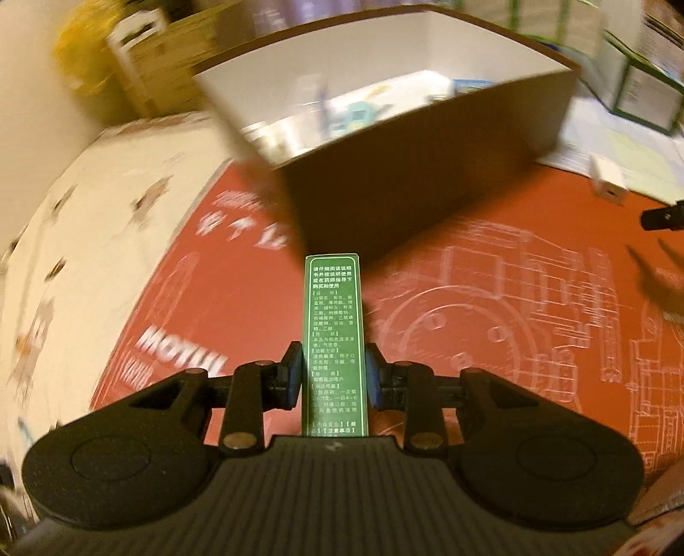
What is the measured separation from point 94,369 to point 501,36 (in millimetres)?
921

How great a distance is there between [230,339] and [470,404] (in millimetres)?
192

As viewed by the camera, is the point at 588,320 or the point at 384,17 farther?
the point at 384,17

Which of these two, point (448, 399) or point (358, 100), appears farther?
point (358, 100)

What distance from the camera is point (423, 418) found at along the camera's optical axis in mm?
69

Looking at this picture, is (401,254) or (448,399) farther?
(401,254)

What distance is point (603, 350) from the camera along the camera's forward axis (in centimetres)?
18.3

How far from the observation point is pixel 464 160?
0.217 m

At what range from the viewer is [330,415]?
120 millimetres

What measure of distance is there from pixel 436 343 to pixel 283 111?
12.82 inches

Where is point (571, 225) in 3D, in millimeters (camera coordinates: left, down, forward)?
(-233, -45, 248)

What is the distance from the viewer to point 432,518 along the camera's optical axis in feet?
0.126

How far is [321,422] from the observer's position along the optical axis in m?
0.119

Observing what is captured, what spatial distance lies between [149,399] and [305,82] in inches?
14.79

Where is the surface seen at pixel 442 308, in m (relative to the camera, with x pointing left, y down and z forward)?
(-0.079, 0.027, 0.224)

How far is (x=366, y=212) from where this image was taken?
0.202 meters

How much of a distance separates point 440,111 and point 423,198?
73 mm

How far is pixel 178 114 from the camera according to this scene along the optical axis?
1009 mm

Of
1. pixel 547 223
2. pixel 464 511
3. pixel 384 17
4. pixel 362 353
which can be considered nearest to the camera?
pixel 464 511

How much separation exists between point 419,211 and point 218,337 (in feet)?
0.599

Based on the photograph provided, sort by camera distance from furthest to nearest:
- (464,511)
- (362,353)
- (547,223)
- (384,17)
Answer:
(384,17)
(547,223)
(362,353)
(464,511)

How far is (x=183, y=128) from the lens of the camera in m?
0.944

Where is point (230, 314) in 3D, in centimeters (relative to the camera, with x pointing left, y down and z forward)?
(8.3, 3.4, 24.1)
